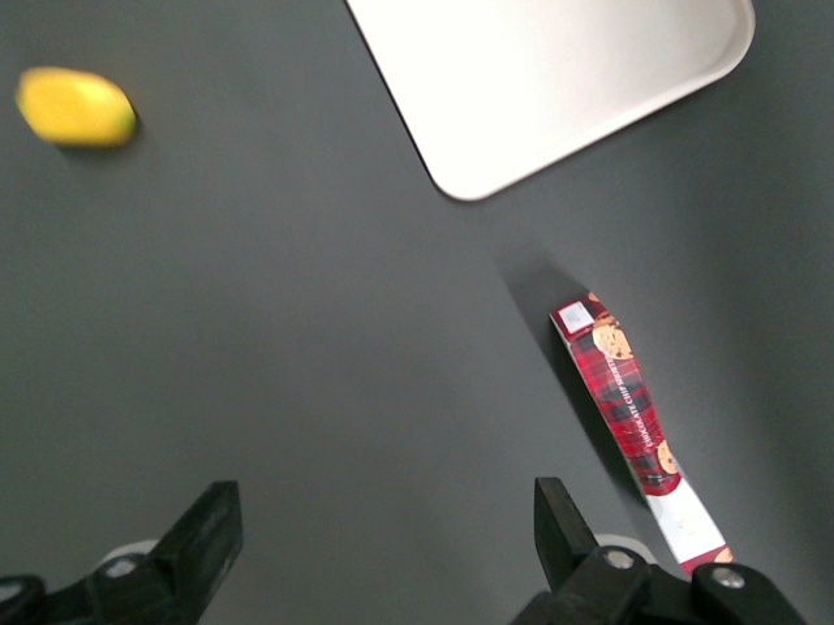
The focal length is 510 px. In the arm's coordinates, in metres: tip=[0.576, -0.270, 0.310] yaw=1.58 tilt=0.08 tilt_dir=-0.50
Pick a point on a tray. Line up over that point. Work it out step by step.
Tray: at (504, 85)
Going straight down, the gripper lands at: (418, 299)
Error right in the picture ≈ 0.072 m
Error up in the picture ≈ 0.177 m
Picture right, in the arm's axes = (cos(yaw), sin(yaw)) = (cos(1.58), sin(1.58)) = (-0.009, 1.000)
Picture up, in the arm's axes = (-sin(yaw), cos(yaw)) = (-1.000, -0.009)
Move = error right × picture right + error up × picture up = 0.072 × (-0.009, 1.000) + 0.177 × (-1.000, -0.009) = (-0.178, 0.070) m
Target = tip + move = (0.576, -0.270) + (-0.178, 0.070) = (0.398, -0.200) m
Distance to move = √((-0.178)² + 0.070²) = 0.191 m
Lined up before the move (within 0.02 m)? 0.191 ≥ 0.02, so no
